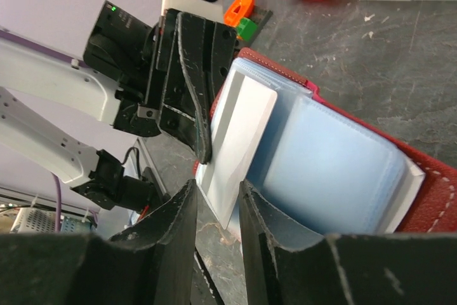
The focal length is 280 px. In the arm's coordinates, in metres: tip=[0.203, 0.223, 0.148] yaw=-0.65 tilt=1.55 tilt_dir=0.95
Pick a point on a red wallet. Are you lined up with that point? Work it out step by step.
Red wallet: pixel (447, 199)
Where the gripper would land if lowered straight down: (350, 241)
Gap right in the image ≈ 0.086 m
Gap up in the image ≈ -0.032 m (measured in the arm's xy plane; from this camera angle, the point appears above the landing spot)
Image right, in the arm's axes = (cos(yaw), sin(yaw)) = (cos(-0.65), sin(-0.65)) = (0.796, -0.605)
Image up, in the arm's axes = (-sin(yaw), cos(yaw)) = (0.605, 0.796)
Move = gap right × image right + gap up × image up = 0.086 × (0.796, -0.605) + (-0.032) × (0.605, 0.796) = (0.049, -0.078) m
New position = tip + move = (0.203, 0.223) + (0.049, -0.078) = (0.252, 0.145) m
Length of the move = √(0.049² + (-0.078)²) = 0.092 m
Lined up (within 0.02 m)? 0.092 ≥ 0.02, so no
